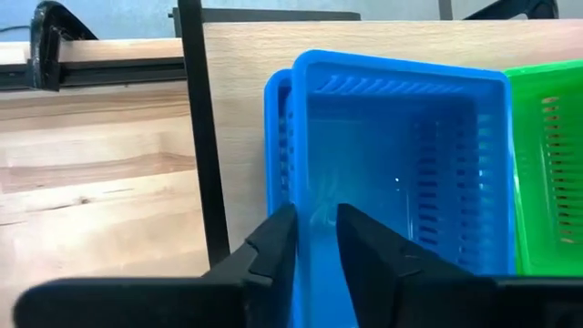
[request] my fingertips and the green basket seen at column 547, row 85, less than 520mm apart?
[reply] Yes
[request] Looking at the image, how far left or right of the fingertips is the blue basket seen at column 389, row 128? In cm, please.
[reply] 5cm right
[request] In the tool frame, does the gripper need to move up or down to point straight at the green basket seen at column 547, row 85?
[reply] Up
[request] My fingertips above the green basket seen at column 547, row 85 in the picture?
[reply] No
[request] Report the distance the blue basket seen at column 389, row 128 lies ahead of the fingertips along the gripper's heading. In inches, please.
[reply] 3in
